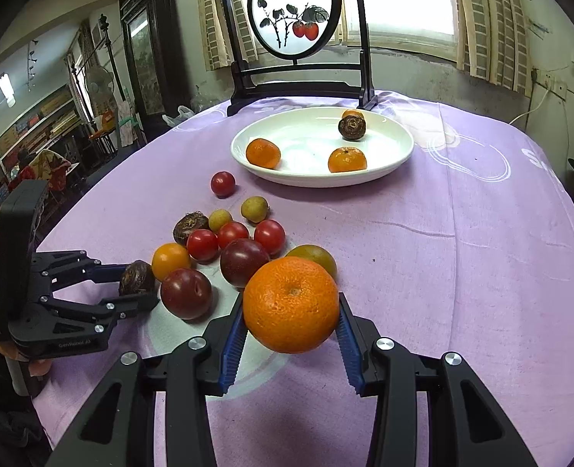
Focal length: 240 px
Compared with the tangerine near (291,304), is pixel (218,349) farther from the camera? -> No.
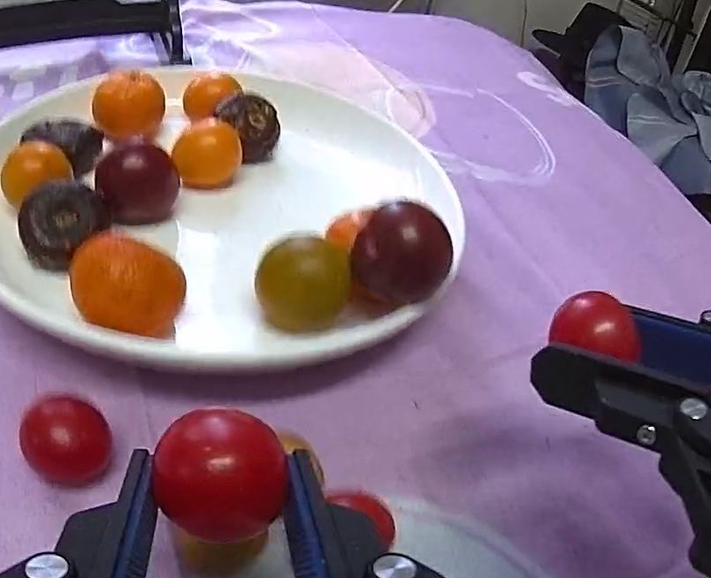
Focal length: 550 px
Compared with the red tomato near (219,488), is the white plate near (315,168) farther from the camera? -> Yes.
